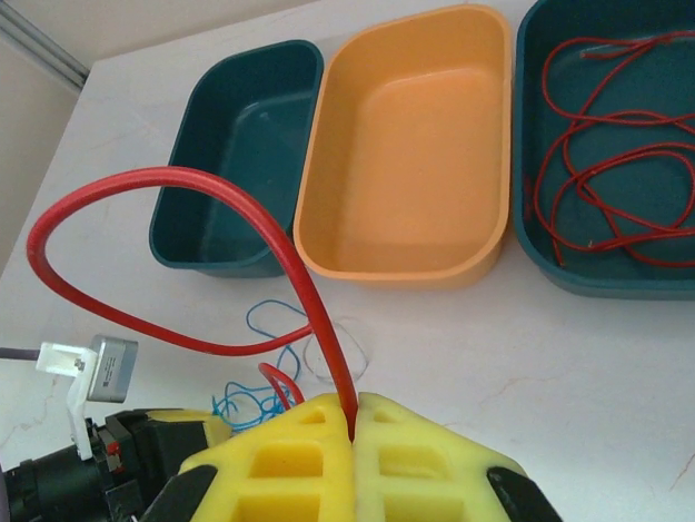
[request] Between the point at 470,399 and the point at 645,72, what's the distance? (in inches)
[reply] I'd say 11.4 in.
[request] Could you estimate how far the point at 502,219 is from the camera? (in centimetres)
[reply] Its depth is about 28.3 cm.
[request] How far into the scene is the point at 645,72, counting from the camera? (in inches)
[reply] About 13.5 in from the camera.
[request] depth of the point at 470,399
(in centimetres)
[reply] Approximately 31.4 cm.
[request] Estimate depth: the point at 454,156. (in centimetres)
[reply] I'd estimate 38.6 cm.
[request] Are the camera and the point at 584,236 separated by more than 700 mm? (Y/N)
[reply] N
